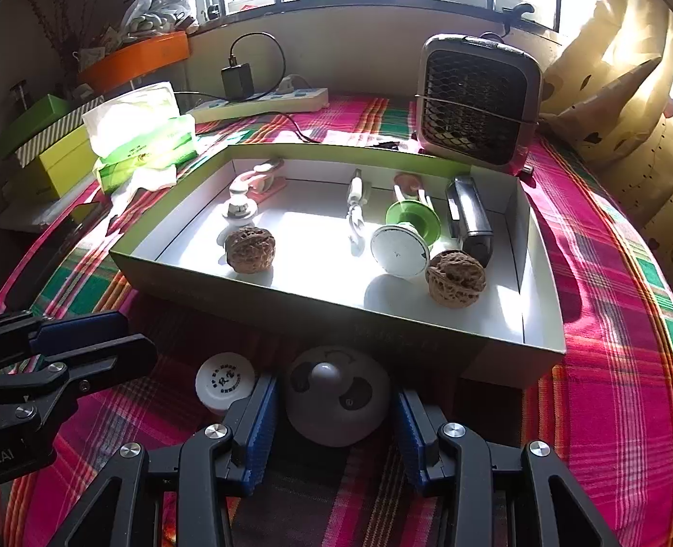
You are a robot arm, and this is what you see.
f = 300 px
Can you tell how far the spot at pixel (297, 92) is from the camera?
Approx. 41.7 cm.

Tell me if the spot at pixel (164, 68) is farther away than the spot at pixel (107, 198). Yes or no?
Yes.

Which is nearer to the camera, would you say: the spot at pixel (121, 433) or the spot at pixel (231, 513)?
The spot at pixel (231, 513).

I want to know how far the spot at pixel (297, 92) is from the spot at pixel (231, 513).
Approx. 51.4 cm.

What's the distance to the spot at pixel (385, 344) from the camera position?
Approx. 11.8 cm.

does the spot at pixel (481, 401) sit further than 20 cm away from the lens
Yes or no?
No.

